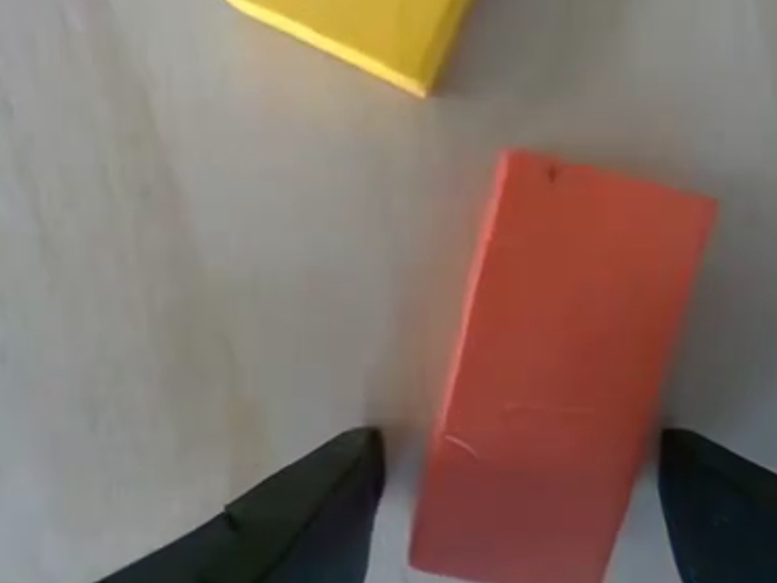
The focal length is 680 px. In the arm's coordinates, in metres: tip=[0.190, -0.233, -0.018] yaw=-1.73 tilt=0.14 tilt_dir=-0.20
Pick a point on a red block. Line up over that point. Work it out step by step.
Red block: at (557, 371)
Spot straight below the gripper: (529, 463)
Gap right in the image ~ 0.002 m
Gap up in the image ~ 0.020 m
Image right, in the arm's axes = (cos(yaw), sin(yaw)) = (cos(-1.73), sin(-1.73)) = (-0.159, -0.987)
Image up, in the arm's axes = (-sin(yaw), cos(yaw)) = (0.987, -0.159)
Move = gap right * image right + gap up * image up = 0.002 * (-0.159, -0.987) + 0.020 * (0.987, -0.159) = (0.019, -0.005) m
Goal = tip + move = (0.190, -0.233) + (0.019, -0.005) = (0.209, -0.238) m
Distance to move = sqrt(0.019**2 + (-0.005)**2) = 0.01965 m
Already lined up (within 0.02 m)? 0.01965 < 0.02, so yes
